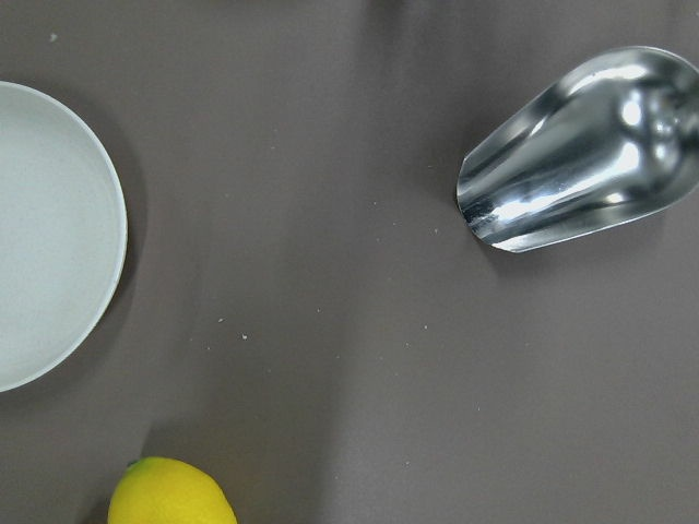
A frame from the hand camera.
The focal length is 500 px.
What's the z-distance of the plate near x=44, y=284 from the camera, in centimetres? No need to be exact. 34 cm, roughly.
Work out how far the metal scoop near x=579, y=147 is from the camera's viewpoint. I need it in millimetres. The metal scoop near x=579, y=147 sits about 305 mm away.
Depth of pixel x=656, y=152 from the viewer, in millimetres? Approximately 298 mm.
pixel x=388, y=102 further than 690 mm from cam nope
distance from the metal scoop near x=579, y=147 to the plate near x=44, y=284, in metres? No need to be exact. My estimate is 0.35 m.
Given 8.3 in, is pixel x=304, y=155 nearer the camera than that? nope
